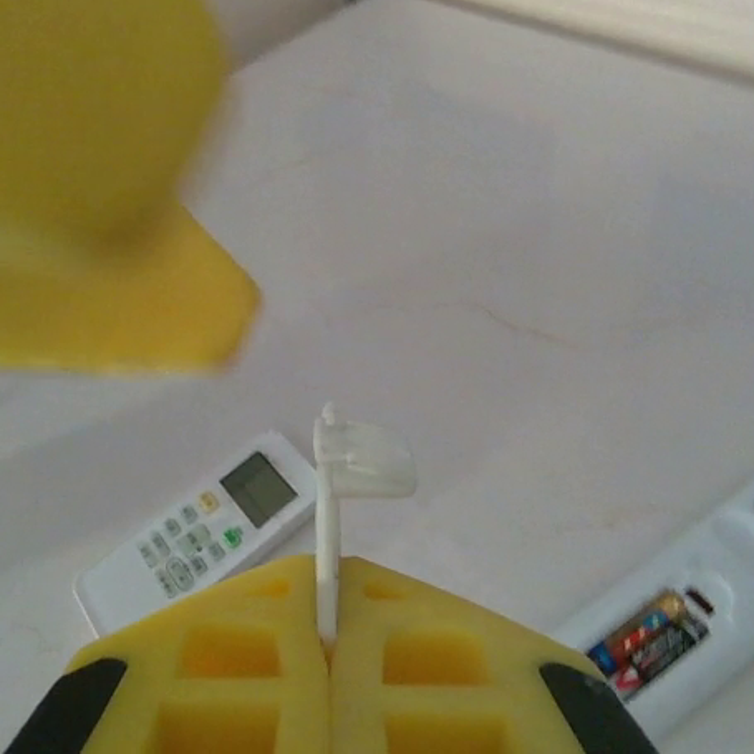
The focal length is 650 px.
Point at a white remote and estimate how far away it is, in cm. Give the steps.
Location: (231, 521)
Endpoints: (95, 627), (305, 461)
Size in pixels = sqrt((305 - 95)^2 + (627 - 461)^2) = 268 px
Physical size: about 12.8 cm
Distance from the camera = focal length * physical size / size in pixels = 650 * 12.8 / 268 = 31.0 cm
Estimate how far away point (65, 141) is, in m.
0.046
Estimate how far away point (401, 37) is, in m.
0.643
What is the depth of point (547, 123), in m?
0.504
